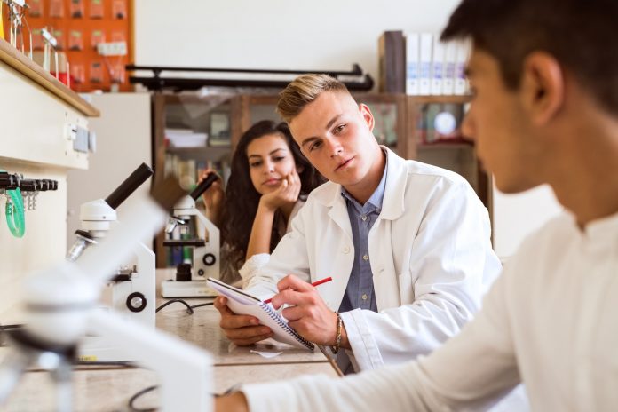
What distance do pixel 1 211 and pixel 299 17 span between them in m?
3.05

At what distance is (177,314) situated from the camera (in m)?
1.73

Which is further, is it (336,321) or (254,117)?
(254,117)

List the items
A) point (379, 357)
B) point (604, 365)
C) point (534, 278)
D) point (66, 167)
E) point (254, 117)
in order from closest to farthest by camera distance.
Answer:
1. point (604, 365)
2. point (534, 278)
3. point (379, 357)
4. point (66, 167)
5. point (254, 117)

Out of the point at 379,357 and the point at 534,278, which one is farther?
the point at 379,357

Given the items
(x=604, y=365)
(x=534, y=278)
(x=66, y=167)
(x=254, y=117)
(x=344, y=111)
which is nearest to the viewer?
(x=604, y=365)

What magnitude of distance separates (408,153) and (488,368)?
3309 mm

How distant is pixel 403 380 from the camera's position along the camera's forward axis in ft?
2.80

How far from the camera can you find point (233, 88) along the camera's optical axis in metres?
4.00

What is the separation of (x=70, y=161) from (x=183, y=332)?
936 millimetres

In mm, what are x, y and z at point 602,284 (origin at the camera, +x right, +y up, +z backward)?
(309, -83, -638)

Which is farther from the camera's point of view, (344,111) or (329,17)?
(329,17)

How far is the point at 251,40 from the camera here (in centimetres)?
422

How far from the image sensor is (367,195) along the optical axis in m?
1.76

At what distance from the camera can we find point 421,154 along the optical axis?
425cm

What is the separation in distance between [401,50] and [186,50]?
4.81ft

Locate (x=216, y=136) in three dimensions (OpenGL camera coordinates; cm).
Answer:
(-61, 46, -397)

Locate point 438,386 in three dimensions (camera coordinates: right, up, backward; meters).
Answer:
(0.18, -0.25, -0.83)

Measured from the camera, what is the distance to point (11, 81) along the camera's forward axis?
1.45 metres

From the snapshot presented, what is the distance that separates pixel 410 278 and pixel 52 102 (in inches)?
46.7

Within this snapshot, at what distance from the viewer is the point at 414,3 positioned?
4.36 meters

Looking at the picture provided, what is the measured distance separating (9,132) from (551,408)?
1.29 metres

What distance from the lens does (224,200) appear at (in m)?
2.99
